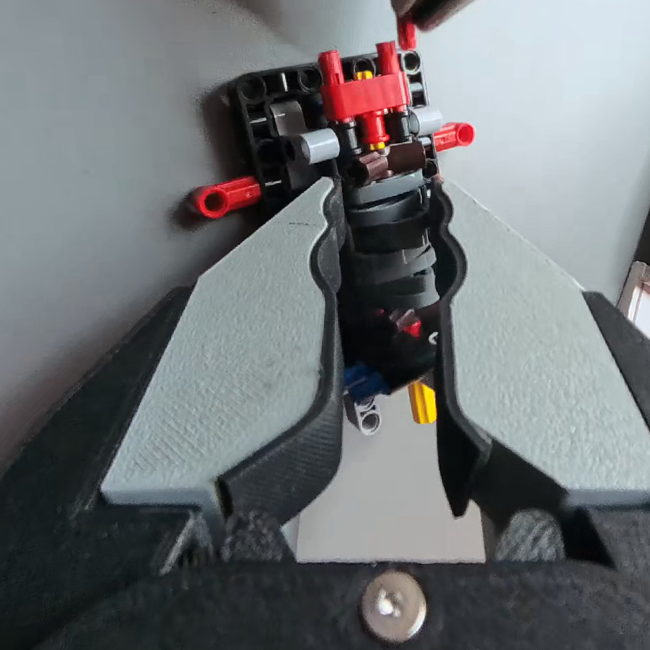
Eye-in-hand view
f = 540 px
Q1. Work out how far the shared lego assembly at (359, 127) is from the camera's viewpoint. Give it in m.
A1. about 0.129 metres

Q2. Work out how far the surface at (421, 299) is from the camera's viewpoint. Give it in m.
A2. about 0.138 metres

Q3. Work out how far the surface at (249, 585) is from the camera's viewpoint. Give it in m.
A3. about 0.057 metres

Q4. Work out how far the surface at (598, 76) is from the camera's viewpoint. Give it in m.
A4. about 0.187 metres

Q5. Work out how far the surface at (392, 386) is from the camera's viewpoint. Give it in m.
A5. about 0.138 metres

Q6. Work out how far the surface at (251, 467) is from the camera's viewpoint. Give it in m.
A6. about 0.071 metres

